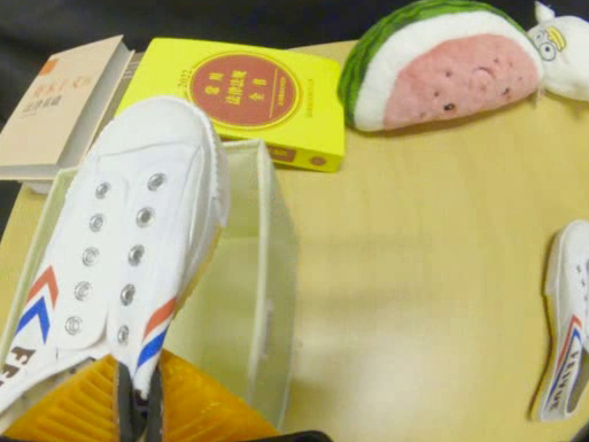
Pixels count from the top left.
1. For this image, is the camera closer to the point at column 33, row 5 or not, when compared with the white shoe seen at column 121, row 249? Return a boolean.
false
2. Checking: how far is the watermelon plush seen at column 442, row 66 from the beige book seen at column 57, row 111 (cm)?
46.3 cm
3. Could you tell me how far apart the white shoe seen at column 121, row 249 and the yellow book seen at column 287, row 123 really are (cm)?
29.6 cm
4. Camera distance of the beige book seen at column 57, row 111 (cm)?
36.4 cm
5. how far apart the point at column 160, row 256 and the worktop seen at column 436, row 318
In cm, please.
30.3 cm
